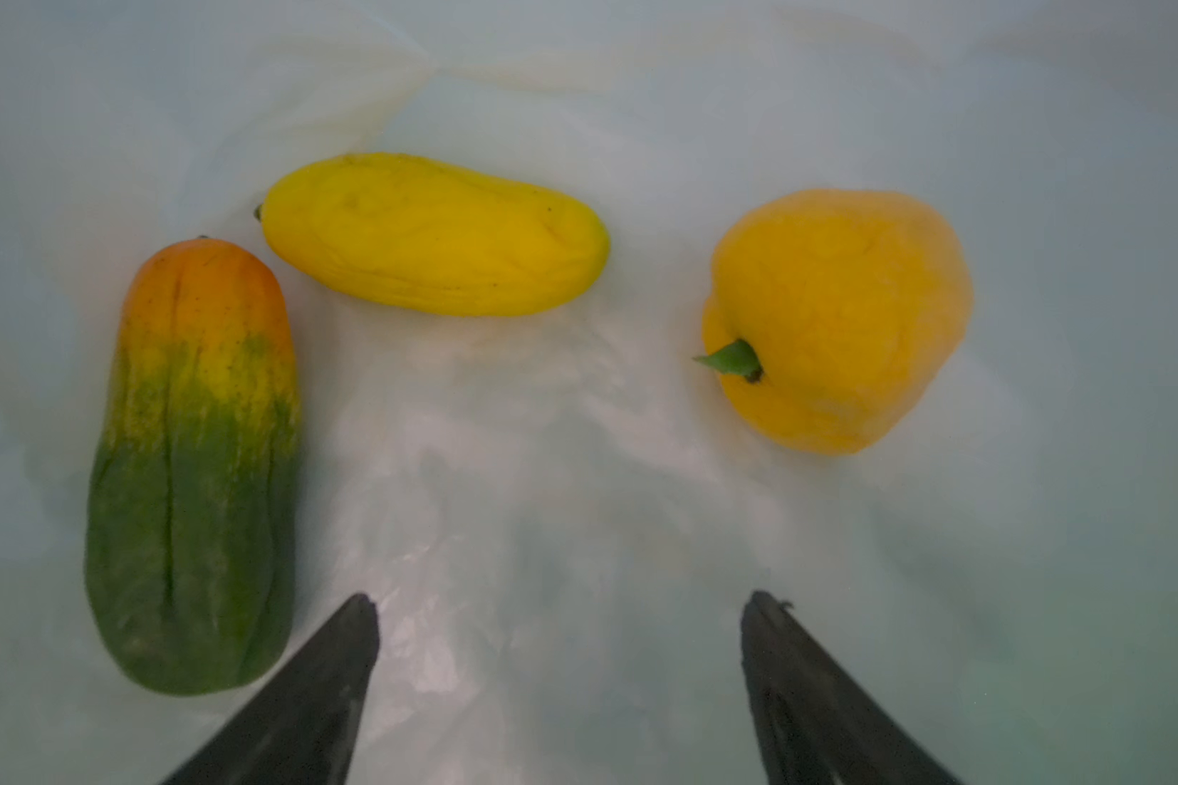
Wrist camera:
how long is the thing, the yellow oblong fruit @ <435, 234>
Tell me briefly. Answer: Around 112 millimetres, longest side.
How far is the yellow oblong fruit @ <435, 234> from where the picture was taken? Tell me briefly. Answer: Looks like 144 millimetres.
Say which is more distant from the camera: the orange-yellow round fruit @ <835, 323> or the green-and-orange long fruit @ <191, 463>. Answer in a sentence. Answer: My answer is the green-and-orange long fruit.
